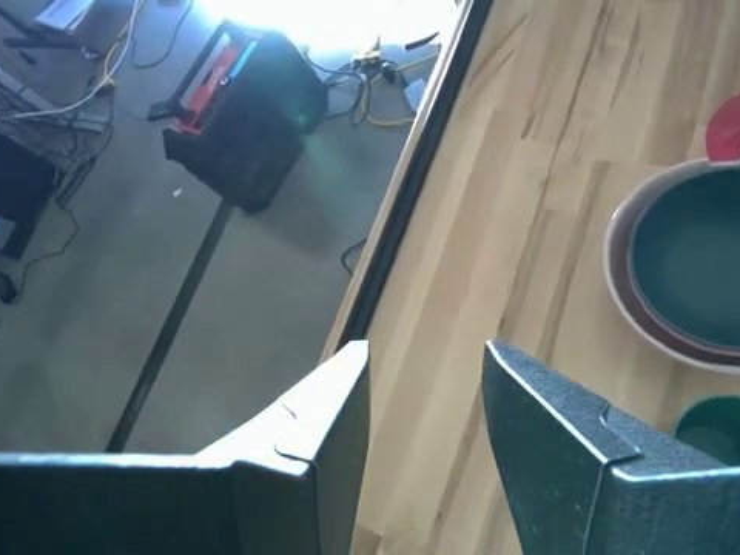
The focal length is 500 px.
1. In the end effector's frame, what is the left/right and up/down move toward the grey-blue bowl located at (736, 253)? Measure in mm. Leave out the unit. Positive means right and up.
288, -62
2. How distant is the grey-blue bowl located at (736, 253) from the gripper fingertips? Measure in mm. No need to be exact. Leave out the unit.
421
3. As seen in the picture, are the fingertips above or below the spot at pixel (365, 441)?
above
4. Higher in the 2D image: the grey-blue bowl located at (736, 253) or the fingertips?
the grey-blue bowl located at (736, 253)
